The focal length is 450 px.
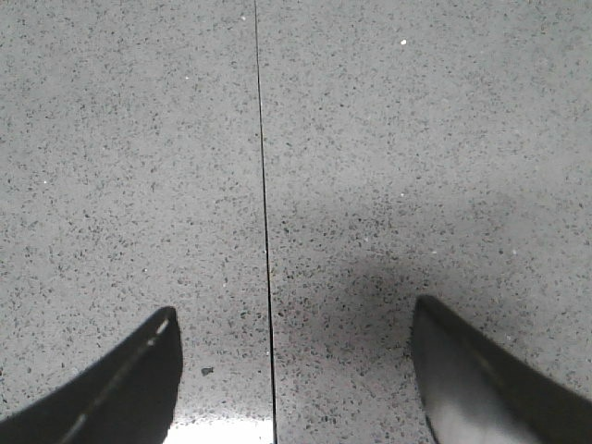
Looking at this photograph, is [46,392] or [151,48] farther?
[151,48]

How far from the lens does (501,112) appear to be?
33.4 centimetres

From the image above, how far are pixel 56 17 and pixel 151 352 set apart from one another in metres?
0.35

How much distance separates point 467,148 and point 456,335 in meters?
0.26

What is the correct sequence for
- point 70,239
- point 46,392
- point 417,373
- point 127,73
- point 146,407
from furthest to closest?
point 127,73 > point 70,239 > point 46,392 > point 417,373 > point 146,407

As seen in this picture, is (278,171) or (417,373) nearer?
(417,373)

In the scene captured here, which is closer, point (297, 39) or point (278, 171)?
point (278, 171)

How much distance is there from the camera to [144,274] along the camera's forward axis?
0.30 metres

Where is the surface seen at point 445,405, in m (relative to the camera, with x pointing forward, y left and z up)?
(0.095, -0.031, -0.040)

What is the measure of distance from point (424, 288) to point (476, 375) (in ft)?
0.74

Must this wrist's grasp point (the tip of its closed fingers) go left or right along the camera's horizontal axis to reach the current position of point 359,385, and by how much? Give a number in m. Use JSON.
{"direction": "right", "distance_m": 0.038}

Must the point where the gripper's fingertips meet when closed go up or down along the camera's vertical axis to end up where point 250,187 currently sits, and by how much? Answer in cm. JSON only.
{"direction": "up", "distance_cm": 4.9}

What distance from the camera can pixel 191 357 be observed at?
11.16 inches

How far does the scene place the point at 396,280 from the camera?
299mm

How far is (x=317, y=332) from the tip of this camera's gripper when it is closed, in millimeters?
178

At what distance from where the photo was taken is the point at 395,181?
1.044 ft

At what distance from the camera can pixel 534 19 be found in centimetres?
35.7

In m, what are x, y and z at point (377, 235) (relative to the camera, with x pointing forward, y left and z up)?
(0.307, -0.057, -0.016)

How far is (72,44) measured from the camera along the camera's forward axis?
347 mm

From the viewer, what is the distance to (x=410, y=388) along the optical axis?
0.919ft

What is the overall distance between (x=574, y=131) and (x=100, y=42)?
0.36m

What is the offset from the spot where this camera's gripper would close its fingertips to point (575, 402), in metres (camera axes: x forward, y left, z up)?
(-0.048, -0.039, 0.003)

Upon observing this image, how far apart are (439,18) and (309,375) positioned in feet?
0.92

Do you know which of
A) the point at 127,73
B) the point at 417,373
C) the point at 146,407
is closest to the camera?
the point at 146,407

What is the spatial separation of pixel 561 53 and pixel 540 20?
0.03 meters

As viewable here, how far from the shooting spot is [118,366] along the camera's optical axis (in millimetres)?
84

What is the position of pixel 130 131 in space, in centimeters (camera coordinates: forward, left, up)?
(32.7, 11.6, 5.7)
